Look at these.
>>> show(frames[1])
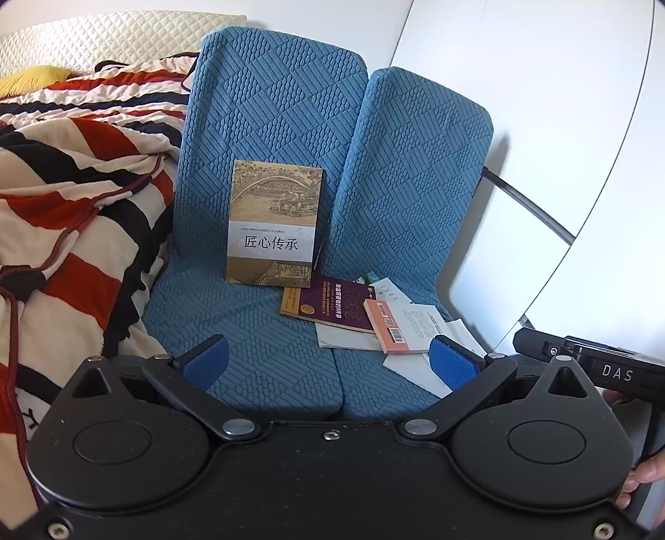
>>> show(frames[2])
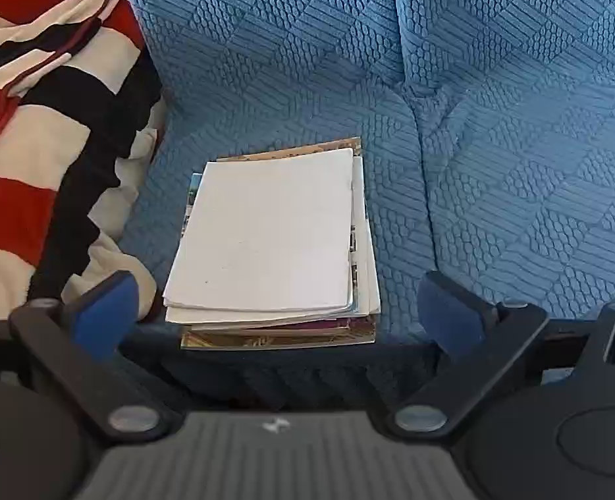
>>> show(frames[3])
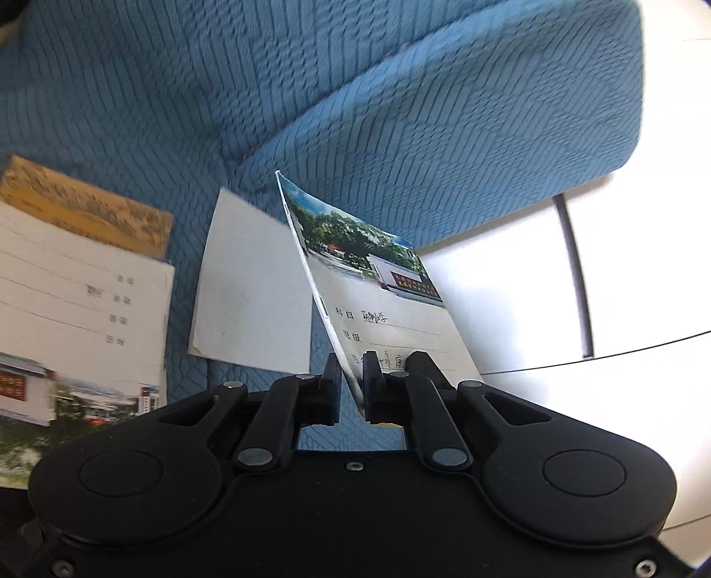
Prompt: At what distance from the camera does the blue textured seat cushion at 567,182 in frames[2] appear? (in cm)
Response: 47.4cm.

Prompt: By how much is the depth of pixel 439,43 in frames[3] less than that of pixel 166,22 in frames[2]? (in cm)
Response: 34.9cm.

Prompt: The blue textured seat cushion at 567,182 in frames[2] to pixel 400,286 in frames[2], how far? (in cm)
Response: 22.1cm.

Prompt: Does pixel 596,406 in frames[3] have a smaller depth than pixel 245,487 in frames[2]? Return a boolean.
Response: False

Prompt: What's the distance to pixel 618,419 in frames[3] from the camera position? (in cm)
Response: 41.3cm.

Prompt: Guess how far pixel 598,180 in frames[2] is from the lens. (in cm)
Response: 46.6cm.

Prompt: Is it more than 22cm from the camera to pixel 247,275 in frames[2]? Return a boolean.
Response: True

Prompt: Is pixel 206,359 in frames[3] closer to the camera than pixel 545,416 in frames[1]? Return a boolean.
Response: False

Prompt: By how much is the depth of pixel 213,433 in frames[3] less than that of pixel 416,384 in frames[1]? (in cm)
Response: 51.3cm.

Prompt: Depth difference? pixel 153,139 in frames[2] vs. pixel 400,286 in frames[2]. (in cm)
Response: 16.8cm.

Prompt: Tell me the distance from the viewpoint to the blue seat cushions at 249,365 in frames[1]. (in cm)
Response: 50.8cm.

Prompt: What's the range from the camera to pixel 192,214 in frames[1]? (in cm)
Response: 65.7cm.

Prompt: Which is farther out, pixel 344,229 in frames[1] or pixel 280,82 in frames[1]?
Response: Pixel 344,229 in frames[1].

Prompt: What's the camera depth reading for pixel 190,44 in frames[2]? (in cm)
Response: 60.4cm.

